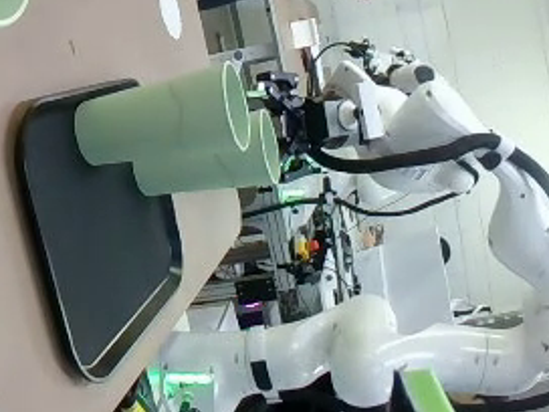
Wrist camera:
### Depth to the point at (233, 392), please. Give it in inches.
46.8 in.

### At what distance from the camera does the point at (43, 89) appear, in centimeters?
64.1 cm.

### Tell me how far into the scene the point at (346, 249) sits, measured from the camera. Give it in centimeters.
330.6 cm.

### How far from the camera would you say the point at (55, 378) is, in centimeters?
58.9 cm.

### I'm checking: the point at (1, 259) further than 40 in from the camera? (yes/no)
No.

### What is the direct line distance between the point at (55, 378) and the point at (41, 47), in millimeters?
304 mm.

